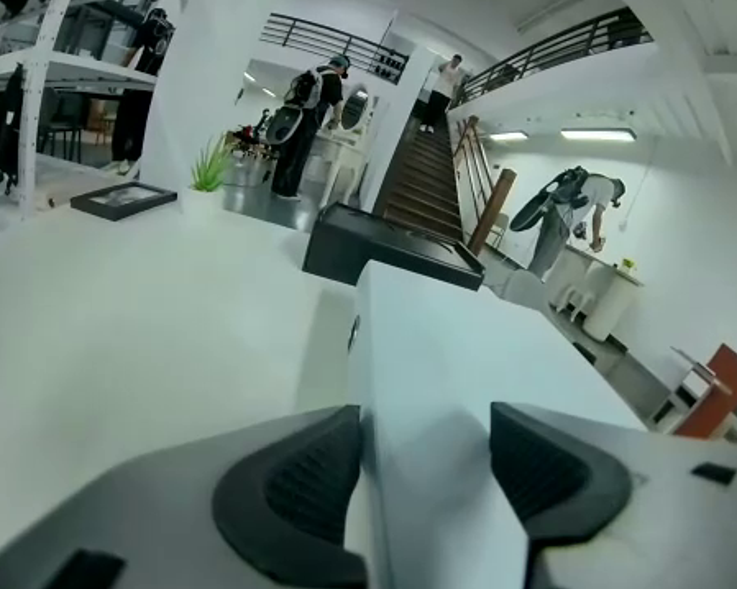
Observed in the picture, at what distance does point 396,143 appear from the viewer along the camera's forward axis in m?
2.492

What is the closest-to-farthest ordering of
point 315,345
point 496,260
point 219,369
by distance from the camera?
point 219,369
point 315,345
point 496,260

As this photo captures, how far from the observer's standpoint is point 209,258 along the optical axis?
29.9 cm

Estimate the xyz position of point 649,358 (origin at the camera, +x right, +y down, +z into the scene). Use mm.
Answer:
(2872, 738, 1537)

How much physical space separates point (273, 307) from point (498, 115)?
18.405 ft

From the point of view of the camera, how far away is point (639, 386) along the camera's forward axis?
154.3cm

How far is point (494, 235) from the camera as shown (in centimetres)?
471.1

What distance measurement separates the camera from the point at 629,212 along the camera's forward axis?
6.345 ft

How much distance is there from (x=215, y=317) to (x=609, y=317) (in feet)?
10.085

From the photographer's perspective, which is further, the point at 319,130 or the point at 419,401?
the point at 319,130

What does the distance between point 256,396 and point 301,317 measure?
0.102m

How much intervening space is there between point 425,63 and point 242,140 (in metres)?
4.990

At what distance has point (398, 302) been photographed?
15.1 cm

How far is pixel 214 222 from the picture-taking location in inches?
15.23

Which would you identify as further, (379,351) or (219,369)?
(219,369)

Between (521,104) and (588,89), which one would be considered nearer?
(588,89)

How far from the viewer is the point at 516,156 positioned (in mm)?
4335

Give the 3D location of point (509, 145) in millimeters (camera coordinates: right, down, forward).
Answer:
(3170, -3565, 4610)

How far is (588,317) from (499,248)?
9.157 feet

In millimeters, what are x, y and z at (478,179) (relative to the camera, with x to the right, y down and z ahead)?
(1724, -1890, 3503)

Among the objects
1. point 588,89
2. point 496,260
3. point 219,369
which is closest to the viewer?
point 219,369

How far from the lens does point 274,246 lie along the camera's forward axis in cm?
38.2

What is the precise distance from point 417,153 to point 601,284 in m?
3.849
